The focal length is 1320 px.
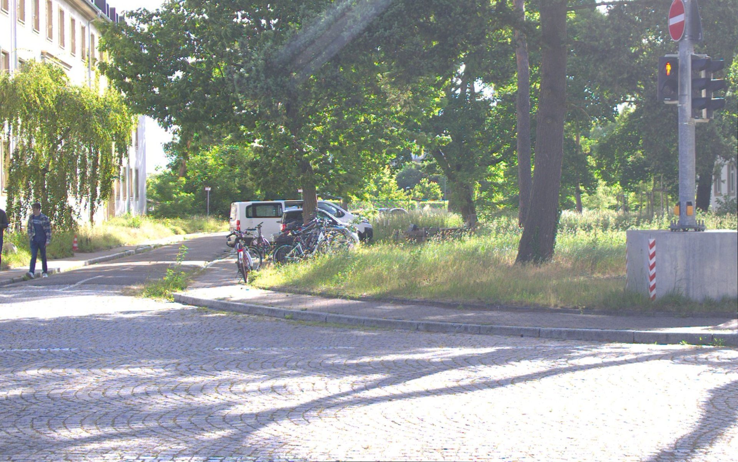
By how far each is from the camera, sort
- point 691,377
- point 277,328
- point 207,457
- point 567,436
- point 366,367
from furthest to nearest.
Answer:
point 277,328 → point 366,367 → point 691,377 → point 567,436 → point 207,457

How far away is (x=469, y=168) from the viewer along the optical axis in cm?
5891

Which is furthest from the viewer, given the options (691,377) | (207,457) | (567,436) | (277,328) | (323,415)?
(277,328)

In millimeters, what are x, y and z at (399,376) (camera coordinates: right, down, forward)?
(290, 1321, 11701)

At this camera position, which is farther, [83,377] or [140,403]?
[83,377]

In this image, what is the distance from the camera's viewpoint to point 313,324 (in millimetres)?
17616

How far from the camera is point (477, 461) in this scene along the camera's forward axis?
310 inches

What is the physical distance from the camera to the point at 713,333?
50.1ft

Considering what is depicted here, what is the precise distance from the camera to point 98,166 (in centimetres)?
4786

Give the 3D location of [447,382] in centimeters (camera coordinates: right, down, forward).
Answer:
(68, 131, 1113)

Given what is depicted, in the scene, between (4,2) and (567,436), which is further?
(4,2)

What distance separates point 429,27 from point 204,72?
16604 millimetres

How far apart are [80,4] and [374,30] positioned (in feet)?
154

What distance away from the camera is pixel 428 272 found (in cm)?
2424

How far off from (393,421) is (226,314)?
10364 millimetres

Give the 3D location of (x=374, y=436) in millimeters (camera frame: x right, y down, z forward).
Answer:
(52, 1363, 8607)

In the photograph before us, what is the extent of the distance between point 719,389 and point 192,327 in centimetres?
803

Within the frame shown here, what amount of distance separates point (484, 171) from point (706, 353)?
43880mm

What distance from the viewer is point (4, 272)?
31.3m

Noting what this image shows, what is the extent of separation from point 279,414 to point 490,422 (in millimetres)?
1553

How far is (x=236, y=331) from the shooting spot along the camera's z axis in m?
16.4

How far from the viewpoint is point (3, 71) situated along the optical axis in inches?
1938

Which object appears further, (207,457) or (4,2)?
(4,2)
